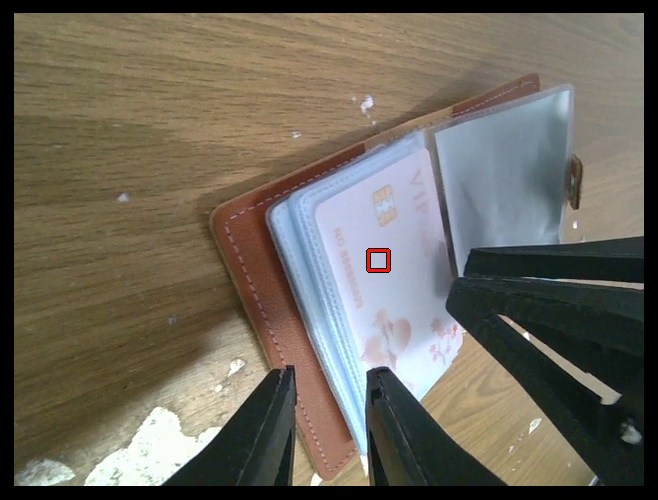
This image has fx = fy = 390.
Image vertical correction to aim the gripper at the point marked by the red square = up
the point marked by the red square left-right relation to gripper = right
